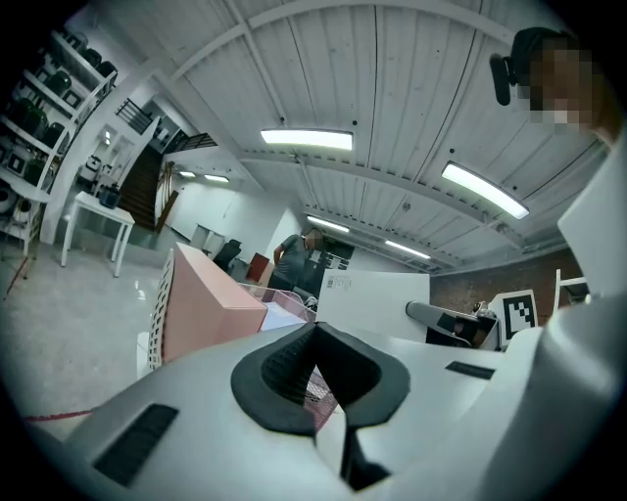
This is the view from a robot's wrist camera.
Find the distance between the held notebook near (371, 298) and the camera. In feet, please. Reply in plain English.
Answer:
I'd say 0.8 feet.
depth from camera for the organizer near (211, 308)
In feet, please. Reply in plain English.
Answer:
Roughly 0.4 feet from the viewpoint.
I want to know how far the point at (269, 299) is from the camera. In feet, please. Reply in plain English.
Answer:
1.5 feet, roughly.
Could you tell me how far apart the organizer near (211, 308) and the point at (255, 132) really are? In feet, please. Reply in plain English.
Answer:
Approximately 10.0 feet.
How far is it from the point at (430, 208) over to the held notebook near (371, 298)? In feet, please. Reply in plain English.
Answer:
~9.4 feet
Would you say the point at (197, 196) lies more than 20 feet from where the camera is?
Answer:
No.
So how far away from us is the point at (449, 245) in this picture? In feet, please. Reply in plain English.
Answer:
It's 9.4 feet away.
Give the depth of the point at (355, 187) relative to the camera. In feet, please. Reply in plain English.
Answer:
Depth: 8.8 feet.
